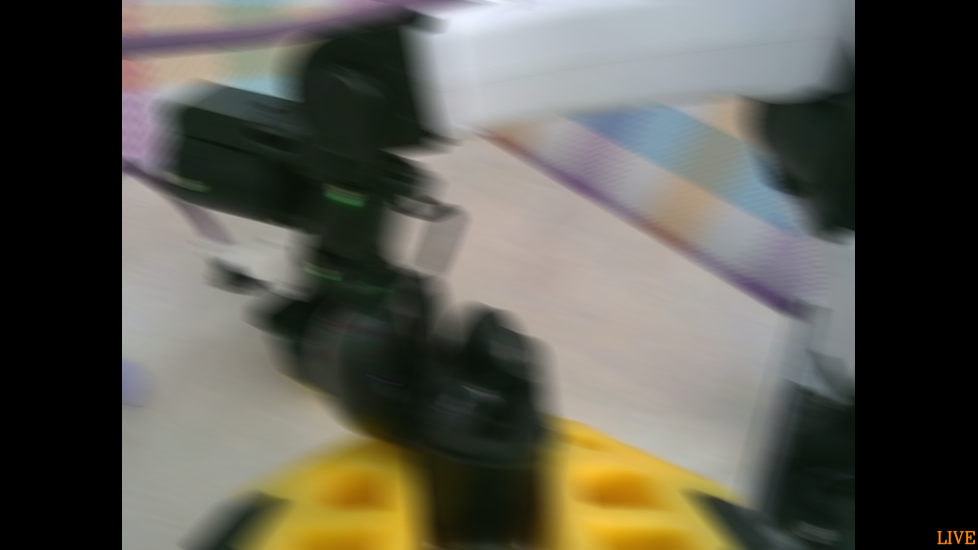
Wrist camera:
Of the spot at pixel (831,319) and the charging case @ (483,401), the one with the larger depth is the spot at pixel (831,319).
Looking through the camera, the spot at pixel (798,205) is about 26.8 cm away.
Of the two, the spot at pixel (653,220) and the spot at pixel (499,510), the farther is the spot at pixel (653,220).
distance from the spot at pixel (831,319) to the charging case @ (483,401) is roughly 34.5 cm
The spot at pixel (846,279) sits 26.2 cm from the camera.
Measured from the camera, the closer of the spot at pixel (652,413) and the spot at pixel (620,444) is the spot at pixel (620,444).
